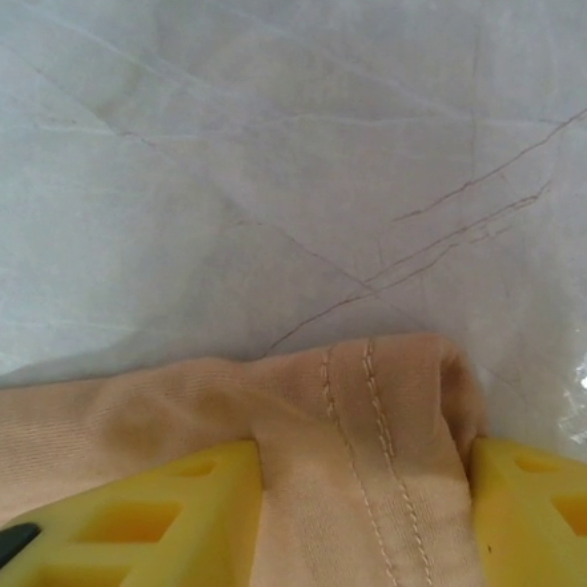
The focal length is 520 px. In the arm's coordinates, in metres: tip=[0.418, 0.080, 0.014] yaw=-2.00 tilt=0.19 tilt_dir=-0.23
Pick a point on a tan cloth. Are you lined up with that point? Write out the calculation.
Tan cloth: at (365, 426)
Where the gripper would land: (362, 466)
Gap right in the picture ~ 0.001 m
Gap up in the picture ~ 0.012 m
Picture right, in the arm's axes = (cos(yaw), sin(yaw)) = (cos(-2.00), sin(-2.00)) = (-0.416, -0.909)
Picture up, in the arm's axes = (-sin(yaw), cos(yaw)) = (0.909, -0.416)
Move = gap right * picture right + gap up * picture up = 0.001 * (-0.416, -0.909) + 0.012 * (0.909, -0.416) = (0.010, -0.006) m
New position = tip + move = (0.418, 0.080) + (0.010, -0.006) = (0.428, 0.074) m
Length of the move = sqrt(0.010**2 + (-0.006)**2) = 0.012 m
Lined up (within 0.02 m)? 0.012 < 0.02, so yes
